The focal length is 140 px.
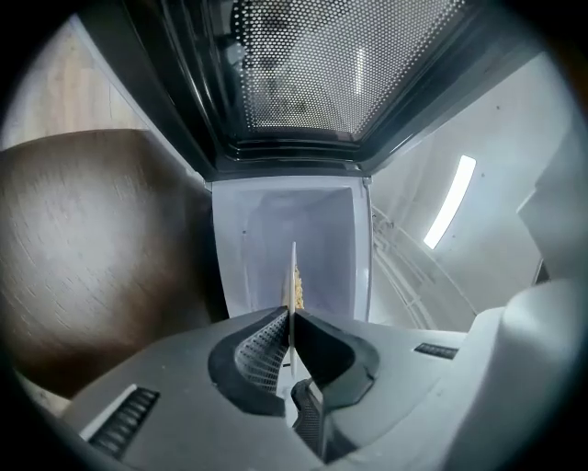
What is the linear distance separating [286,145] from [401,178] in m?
3.19

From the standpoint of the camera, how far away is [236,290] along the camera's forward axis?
0.594ft

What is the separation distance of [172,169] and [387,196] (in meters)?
3.49

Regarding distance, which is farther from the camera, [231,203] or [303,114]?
[231,203]

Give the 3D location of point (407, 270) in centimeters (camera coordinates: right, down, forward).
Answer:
(218.0, 69.9, 217.7)

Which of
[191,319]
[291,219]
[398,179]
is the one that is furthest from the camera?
[398,179]

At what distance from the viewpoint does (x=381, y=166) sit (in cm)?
15.5

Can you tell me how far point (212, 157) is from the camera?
114mm

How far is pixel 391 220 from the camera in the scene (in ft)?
8.09

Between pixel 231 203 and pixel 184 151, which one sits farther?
pixel 231 203

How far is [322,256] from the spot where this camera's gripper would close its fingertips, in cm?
28.9

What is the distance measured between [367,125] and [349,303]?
0.858ft

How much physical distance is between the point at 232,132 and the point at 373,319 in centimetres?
268.2

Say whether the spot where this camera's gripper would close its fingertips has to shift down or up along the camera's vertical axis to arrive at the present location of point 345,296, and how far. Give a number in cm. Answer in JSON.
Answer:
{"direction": "down", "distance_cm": 6.5}

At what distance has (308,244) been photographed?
0.46m

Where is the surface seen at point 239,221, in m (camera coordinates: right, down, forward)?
(-0.078, -0.019, 0.191)

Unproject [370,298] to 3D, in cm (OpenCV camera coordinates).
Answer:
(13.8, 11.5, 21.8)

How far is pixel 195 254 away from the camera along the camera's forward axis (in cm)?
14.4

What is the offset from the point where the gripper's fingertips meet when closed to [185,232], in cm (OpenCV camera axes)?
(-12.5, -5.6, 1.8)

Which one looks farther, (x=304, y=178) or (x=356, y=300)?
(x=356, y=300)

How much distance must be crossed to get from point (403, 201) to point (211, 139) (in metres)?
3.18

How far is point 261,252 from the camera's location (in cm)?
44.1

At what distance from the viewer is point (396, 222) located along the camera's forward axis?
2506mm

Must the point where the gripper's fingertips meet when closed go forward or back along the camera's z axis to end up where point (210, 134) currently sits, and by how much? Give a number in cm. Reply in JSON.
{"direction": "back", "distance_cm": 2.1}

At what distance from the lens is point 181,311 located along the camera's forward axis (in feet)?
0.33

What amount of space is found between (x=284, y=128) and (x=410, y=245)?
308.9cm

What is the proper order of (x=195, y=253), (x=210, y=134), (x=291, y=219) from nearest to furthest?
1. (x=210, y=134)
2. (x=195, y=253)
3. (x=291, y=219)
